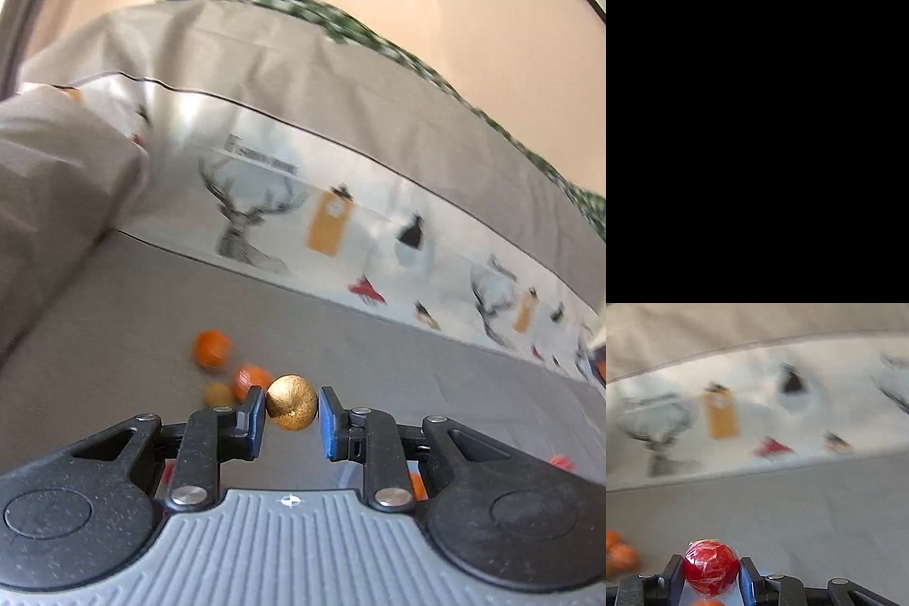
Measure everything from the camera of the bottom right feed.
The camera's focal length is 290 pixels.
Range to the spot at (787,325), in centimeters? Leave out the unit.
59.7

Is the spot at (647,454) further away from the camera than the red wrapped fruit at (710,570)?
yep

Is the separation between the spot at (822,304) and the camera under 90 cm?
yep

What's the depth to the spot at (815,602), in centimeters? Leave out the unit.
8.7

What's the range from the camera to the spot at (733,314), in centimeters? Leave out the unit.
59.5

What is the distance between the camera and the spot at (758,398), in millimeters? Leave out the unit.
628

